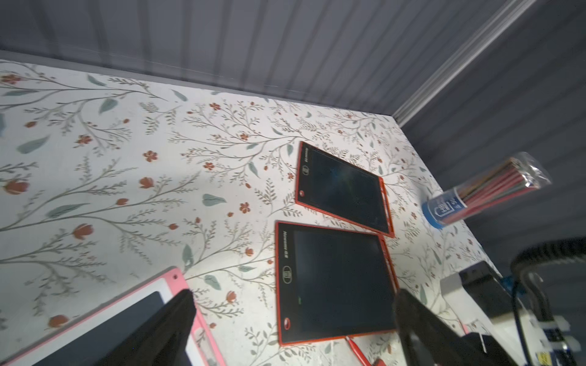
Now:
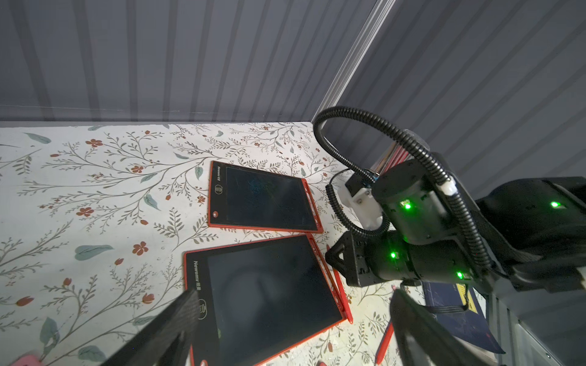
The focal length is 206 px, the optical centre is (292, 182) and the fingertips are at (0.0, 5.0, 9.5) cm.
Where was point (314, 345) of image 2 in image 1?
[375, 341]
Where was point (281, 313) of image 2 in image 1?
[350, 300]
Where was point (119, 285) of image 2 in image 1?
[230, 234]
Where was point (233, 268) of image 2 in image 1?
[313, 247]
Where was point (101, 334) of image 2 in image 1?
[218, 269]
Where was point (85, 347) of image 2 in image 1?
[208, 275]
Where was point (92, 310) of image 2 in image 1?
[213, 248]
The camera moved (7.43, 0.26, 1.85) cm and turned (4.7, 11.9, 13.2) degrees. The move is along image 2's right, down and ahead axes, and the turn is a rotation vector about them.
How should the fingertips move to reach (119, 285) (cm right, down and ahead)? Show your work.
Match in image 1: (230, 234)
Lens distortion: small
Corrected for the turn = (230, 234) rotated by (-4.7, -11.9, -13.2) degrees = (195, 277)
Parallax in x = 195 − 119 = 76 px
Pixels from centre = 195 − 292 = -97 px
Depth = (focal length × move right − pixels from centre × move ahead) / parallax = (206 × 7.43 − (-97) × 1.85) / 76 = (1530.58 − (-179.45)) / 76 = 1710.03 / 76 = 22.5 cm
Right of the camera ≈ -19.0 cm
Down from the camera ≈ 10.5 cm
From the fingertips = (right, down, depth) − fingertips = (-19.0, 10.5, 22.5) − (0.0, 5.0, 9.5) = (-19.0, 5.5, 13.0) cm
If I closed now, would that point be between the fingertips? no
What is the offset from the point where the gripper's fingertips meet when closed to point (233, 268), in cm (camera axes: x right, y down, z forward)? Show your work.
Match in image 1: (313, 247)
Lens distortion: small
Corrected for the turn = (313, 247) rotated by (-4.7, -11.9, -13.2) degrees = (287, 264)
Parallax in x = 287 − 233 = 54 px
Pixels from centre = 287 − 292 = -5 px
Depth = (focal length × move right − pixels from centre × move ahead) / parallax = (206 × 7.43 − (-5) × 1.85) / 54 = (1530.58 − (-9.25)) / 54 = 1539.83 / 54 = 28.5 cm
Right of the camera ≈ -8.3 cm
Down from the camera ≈ 11.2 cm
From the fingertips = (right, down, depth) − fingertips = (-8.3, 11.2, 28.5) − (0.0, 5.0, 9.5) = (-8.3, 6.2, 19.0) cm
If I closed now, would that point be between the fingertips? no
